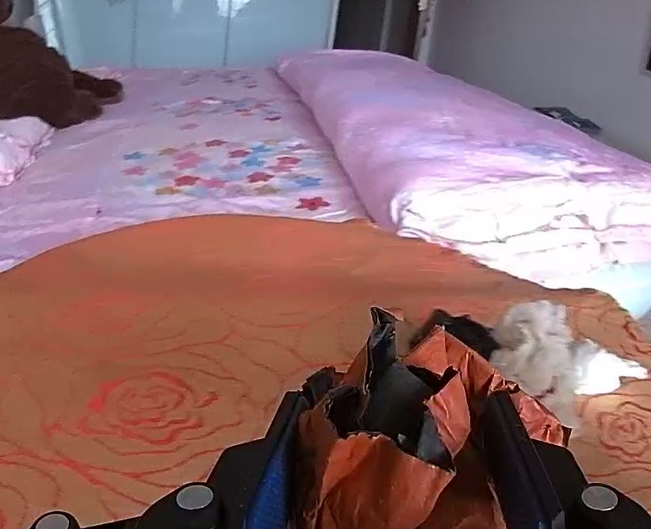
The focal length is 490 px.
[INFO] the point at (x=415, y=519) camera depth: 7.8 cm
